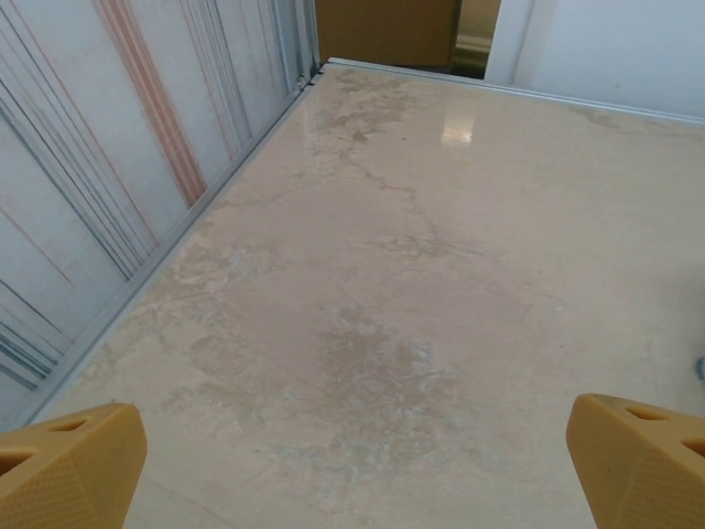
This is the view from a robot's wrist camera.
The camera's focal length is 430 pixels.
depth of pixel (387, 89):
0.507 m
pixel (640, 118) distance from viewpoint:
0.456 m
pixel (56, 176) camera distance:
0.319 m
sensor-to-pixel (488, 182) distance:
0.403 m
closer: pixel (575, 139) or pixel (491, 305):
Pixel (491, 305)
pixel (199, 23) depth from viewpoint:
0.400 m
pixel (640, 118) to pixel (488, 182) straight line:
0.204 m
